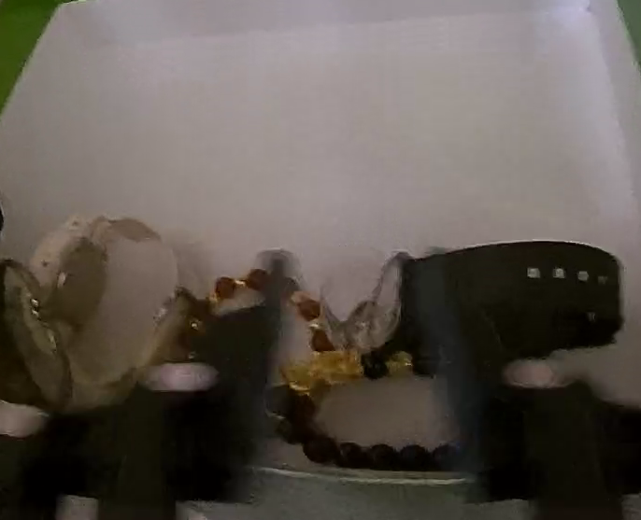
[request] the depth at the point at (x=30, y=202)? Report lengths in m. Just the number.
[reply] 0.261
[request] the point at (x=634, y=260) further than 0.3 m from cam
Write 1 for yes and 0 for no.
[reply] 0
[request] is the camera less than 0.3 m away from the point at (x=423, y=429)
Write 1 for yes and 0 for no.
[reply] 1
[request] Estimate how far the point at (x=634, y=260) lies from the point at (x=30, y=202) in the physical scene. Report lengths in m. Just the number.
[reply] 0.267
